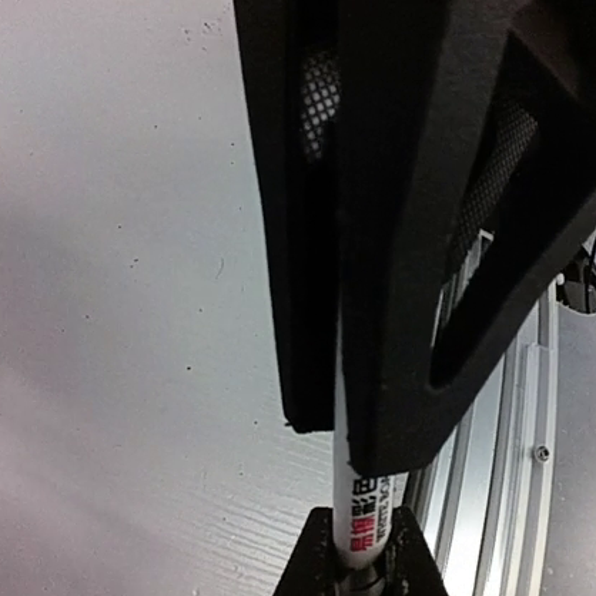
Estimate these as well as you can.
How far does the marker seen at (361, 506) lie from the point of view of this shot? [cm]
7 centimetres
